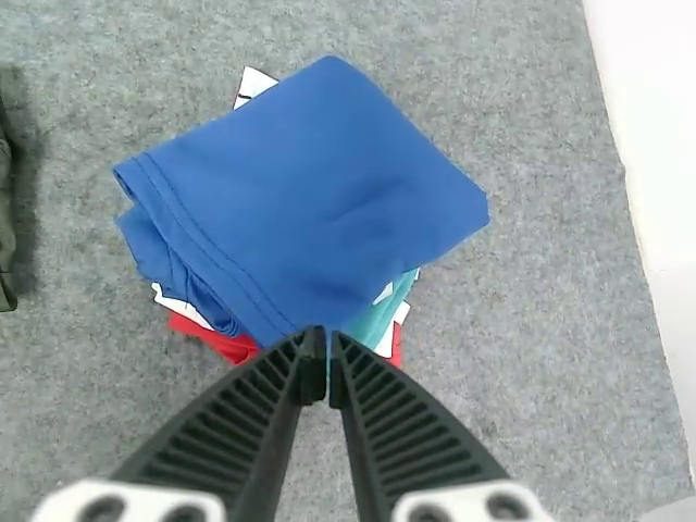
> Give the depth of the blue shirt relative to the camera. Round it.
27 cm
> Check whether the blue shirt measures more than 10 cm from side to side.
Yes
